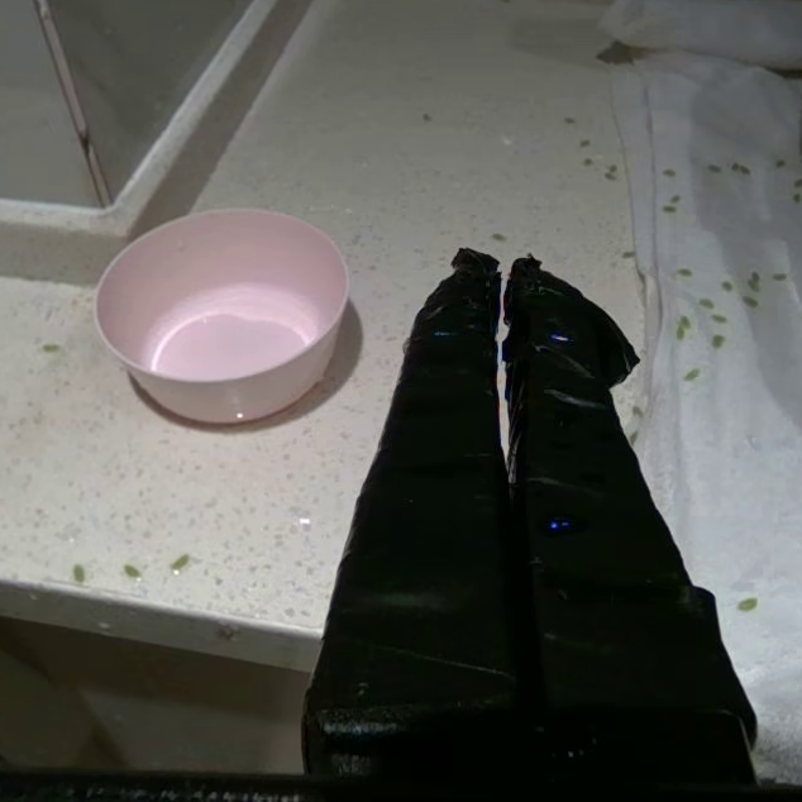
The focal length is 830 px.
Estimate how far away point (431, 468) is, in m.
0.09
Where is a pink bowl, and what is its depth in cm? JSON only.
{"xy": [224, 291], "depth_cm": 44.0}
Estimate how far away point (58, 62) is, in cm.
37.7
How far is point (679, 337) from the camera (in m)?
0.43
